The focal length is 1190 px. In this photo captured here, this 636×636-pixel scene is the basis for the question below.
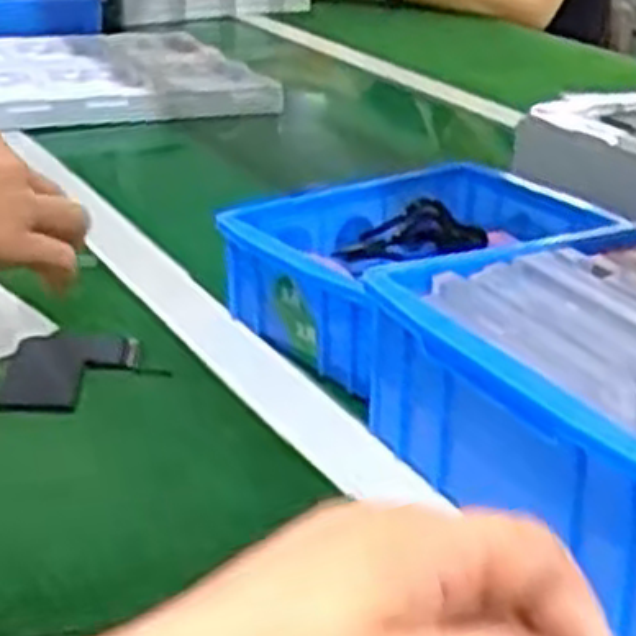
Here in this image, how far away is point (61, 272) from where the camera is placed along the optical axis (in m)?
0.59

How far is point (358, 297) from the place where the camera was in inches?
22.43

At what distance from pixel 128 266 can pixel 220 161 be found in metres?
0.38

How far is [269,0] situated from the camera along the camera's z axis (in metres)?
1.66

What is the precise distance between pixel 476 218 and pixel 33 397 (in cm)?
31.0

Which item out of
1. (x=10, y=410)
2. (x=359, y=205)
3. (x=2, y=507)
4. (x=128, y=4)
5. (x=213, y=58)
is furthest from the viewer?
(x=128, y=4)

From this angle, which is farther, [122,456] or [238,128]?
[238,128]

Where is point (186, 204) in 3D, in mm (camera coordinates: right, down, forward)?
(-132, -114, 1182)

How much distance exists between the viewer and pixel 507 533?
0.27m

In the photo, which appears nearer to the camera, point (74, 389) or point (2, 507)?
point (2, 507)

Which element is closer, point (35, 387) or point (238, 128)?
point (35, 387)

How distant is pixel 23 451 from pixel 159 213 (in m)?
0.68

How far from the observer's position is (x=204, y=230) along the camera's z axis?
1224mm

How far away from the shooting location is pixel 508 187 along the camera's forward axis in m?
0.75

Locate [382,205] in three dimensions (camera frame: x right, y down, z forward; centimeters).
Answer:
(3.9, -6.8, 72.6)

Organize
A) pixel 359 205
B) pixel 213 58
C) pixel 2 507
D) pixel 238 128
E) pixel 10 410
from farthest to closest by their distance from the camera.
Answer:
pixel 213 58 > pixel 238 128 > pixel 359 205 > pixel 10 410 > pixel 2 507

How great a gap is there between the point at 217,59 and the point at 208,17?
1.258 ft

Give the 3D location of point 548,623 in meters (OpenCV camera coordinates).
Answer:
(0.052, 0.069, 0.279)

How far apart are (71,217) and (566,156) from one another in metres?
0.38

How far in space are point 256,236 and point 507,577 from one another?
383 mm

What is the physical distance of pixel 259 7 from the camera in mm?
1655

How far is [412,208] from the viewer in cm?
71.4

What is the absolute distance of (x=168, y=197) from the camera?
117.7 cm
